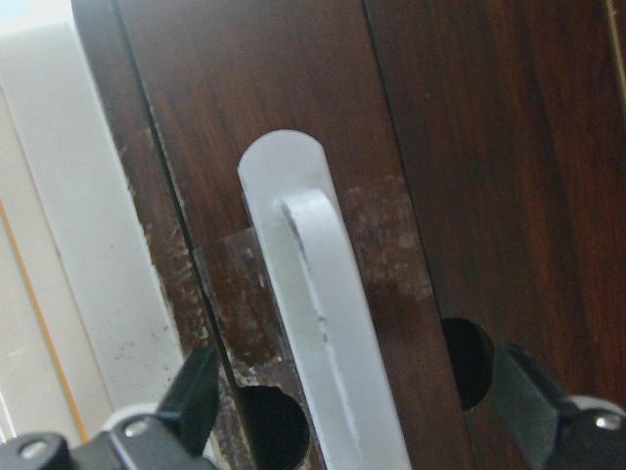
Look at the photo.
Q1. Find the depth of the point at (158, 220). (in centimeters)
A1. About 15.0 cm

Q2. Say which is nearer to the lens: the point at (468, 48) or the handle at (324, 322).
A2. The handle at (324, 322)

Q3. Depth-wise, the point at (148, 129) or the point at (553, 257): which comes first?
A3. The point at (148, 129)

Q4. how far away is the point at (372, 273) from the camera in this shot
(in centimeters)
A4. About 16.6 cm

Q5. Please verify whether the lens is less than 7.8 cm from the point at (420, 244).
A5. Nope

